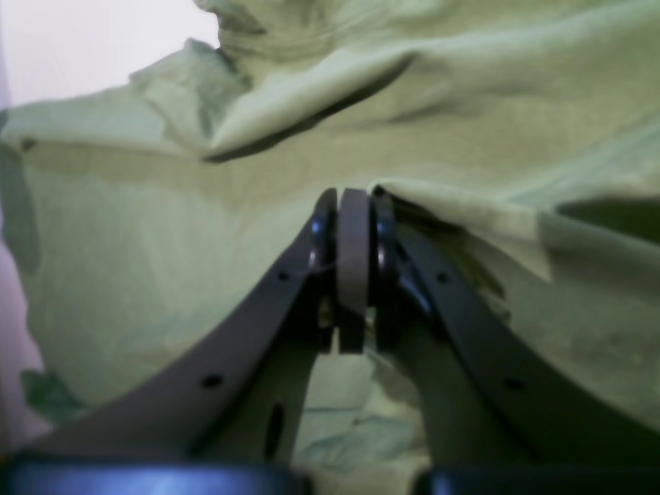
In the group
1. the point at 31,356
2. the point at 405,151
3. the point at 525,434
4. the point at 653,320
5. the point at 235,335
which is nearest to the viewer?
the point at 525,434

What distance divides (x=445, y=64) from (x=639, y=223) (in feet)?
0.301

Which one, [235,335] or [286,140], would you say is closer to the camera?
[235,335]

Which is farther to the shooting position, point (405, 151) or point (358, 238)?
point (405, 151)

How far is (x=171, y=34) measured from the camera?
25.5cm

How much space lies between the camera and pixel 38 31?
1.164ft

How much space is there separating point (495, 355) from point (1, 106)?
1.789 feet

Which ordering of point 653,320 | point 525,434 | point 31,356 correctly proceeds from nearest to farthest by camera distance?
point 525,434, point 653,320, point 31,356

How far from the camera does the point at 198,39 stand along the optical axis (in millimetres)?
235

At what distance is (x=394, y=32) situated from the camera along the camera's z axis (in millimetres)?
164

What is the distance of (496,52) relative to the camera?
5.42 inches

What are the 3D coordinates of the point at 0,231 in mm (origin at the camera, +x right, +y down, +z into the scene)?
(-396, -19, 485)

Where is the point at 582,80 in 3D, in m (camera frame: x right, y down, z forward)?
(0.088, -0.058, 0.123)

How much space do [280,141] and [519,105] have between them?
114 mm

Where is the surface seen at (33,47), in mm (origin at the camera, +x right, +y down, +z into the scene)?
(-270, -183, 364)

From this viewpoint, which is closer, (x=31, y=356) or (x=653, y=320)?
(x=653, y=320)

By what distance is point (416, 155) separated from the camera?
16.2 centimetres

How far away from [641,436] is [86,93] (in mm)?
397

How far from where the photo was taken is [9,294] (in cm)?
50.7

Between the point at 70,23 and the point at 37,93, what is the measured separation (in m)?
0.088

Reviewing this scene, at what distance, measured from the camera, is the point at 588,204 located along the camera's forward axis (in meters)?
0.120

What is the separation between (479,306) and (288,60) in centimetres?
16.1

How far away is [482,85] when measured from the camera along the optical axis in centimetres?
14.6
